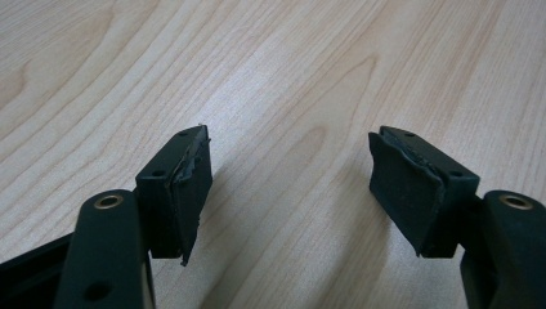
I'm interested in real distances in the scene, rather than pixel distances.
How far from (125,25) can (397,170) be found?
146 mm

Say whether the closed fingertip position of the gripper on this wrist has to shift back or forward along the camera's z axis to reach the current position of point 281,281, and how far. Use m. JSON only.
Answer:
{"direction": "back", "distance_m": 0.021}

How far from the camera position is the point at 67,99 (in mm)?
122

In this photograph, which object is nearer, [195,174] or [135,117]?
[195,174]

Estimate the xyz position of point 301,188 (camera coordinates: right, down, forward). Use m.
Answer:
(0.011, 0.013, 0.104)

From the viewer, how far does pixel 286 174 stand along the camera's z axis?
107 millimetres

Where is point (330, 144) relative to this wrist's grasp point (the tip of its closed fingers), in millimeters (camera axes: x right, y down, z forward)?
(13, -6, 1)

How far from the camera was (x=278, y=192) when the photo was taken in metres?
0.104

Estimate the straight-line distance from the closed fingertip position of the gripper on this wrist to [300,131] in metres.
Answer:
0.012

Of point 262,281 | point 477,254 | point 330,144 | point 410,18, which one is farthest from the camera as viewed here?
point 410,18

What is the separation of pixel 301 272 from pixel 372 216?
3.2cm

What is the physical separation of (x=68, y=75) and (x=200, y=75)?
0.061m

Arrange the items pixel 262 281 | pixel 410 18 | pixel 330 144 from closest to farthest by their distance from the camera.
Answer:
pixel 262 281
pixel 330 144
pixel 410 18

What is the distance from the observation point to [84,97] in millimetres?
123

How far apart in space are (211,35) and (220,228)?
0.314 ft

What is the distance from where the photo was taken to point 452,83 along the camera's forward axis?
127mm

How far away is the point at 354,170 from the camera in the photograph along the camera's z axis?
0.108m

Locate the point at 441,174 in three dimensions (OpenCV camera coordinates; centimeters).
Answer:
(4.1, 0.5, 6.7)

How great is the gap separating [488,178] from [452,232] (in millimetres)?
53

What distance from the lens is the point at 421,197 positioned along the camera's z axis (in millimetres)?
72

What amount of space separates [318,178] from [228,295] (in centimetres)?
5.1

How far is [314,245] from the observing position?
9.5 cm

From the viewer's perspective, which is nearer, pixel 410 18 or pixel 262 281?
pixel 262 281

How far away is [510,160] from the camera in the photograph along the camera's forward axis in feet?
0.361

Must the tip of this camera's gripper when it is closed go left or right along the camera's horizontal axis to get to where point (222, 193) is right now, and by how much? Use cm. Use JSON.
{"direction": "left", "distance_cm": 2.9}

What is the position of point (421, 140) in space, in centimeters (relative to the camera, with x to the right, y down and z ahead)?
(4.4, -0.4, 8.3)

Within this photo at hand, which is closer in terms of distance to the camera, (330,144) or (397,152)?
(397,152)
